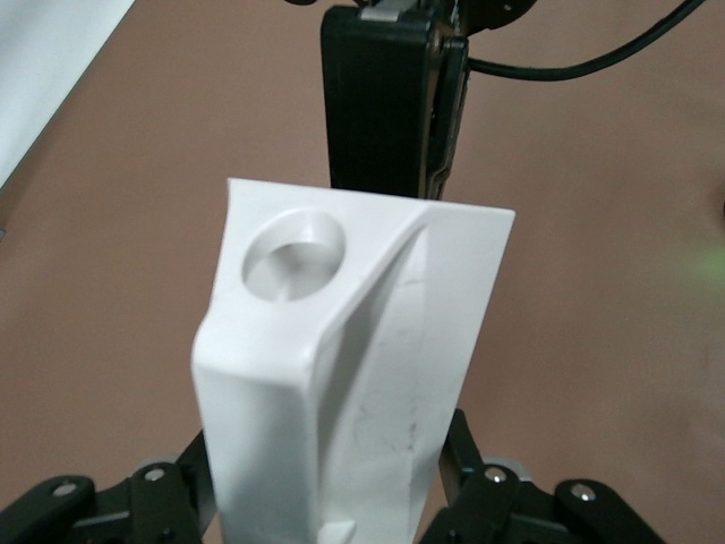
<question>How far into the scene is pixel (443, 185), counting from the camera, in centimetres? No need to be exact.</question>
<answer>Around 20 cm</answer>
<question>Is the distance from the camera to the spot located at (363, 374) smaller than the distance from the camera to pixel (578, 84)? Answer yes or no.</question>
<answer>Yes</answer>
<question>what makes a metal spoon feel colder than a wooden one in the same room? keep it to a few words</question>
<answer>metal conducts heat away faster</answer>
<question>Which is closer to where the photo was taken from, pixel (566, 269) or pixel (295, 337)?</question>
<answer>Pixel (295, 337)</answer>
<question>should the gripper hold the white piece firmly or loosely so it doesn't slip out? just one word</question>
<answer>firmly</answer>
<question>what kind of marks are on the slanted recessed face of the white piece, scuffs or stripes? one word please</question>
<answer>scuffs</answer>
<question>Which would the camera see as farther away: pixel (254, 295) or pixel (94, 160)?</question>
<answer>Pixel (94, 160)</answer>
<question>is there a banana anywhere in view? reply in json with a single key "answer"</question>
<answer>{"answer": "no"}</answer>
